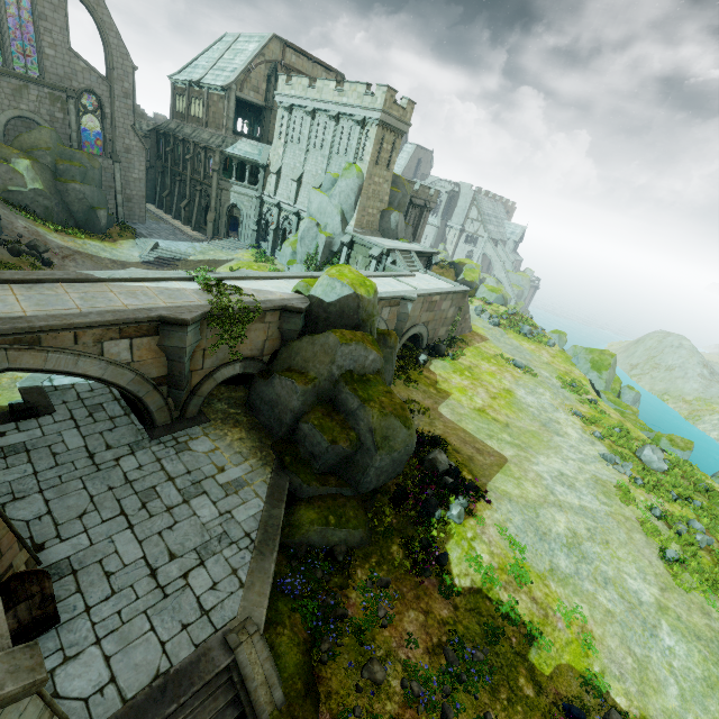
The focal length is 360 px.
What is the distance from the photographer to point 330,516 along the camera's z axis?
43.1 feet

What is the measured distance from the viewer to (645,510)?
692 inches

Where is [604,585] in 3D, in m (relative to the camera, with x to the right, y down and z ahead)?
(9.37, 8.64, 13.73)

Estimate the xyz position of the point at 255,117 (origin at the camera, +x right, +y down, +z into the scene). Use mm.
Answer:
(-14598, -34009, 50500)

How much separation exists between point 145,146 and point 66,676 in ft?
143

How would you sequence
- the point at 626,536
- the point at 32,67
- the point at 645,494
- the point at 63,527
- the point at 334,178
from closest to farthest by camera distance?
1. the point at 63,527
2. the point at 626,536
3. the point at 645,494
4. the point at 334,178
5. the point at 32,67

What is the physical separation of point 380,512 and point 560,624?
6933 mm

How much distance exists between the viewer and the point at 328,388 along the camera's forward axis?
14.8 meters

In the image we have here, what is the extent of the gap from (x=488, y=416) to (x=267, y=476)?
1397 centimetres

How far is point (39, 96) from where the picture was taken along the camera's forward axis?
2995 centimetres

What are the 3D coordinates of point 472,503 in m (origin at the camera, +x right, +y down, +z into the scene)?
(4.69, 6.00, 14.93)

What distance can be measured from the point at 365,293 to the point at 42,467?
1323cm

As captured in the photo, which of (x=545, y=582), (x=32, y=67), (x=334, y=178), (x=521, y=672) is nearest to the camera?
(x=521, y=672)

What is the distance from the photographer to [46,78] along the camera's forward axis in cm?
2992

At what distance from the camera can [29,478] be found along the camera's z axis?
11172 millimetres

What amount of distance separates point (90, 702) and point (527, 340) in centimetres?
3881

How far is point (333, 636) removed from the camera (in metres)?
10.5

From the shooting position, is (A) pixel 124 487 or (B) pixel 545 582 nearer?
(A) pixel 124 487

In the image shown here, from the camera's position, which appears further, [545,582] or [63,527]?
[545,582]

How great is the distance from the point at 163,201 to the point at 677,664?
56.9 metres

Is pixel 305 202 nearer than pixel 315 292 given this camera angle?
No

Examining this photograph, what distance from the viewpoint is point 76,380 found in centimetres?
1552

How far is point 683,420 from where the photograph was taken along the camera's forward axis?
166ft
